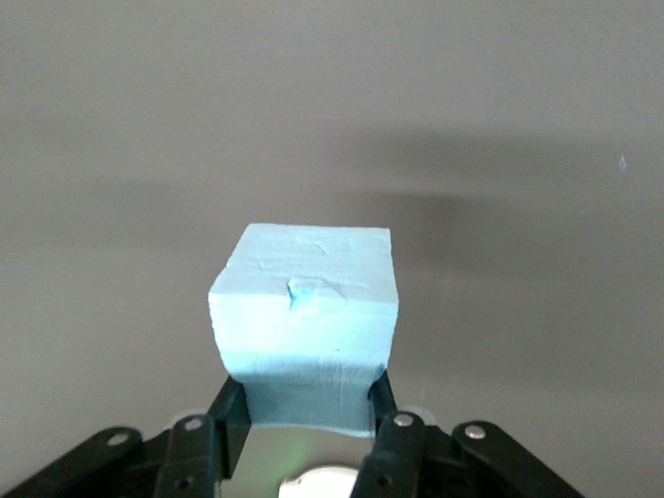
1. The blue block at column 303, row 298 width?
A. 2.7 cm
B. 5.8 cm
C. 1.2 cm
D. 0.6 cm
B
2. depth of the blue block at column 303, row 298
A. 12.8 cm
B. 7.2 cm
A
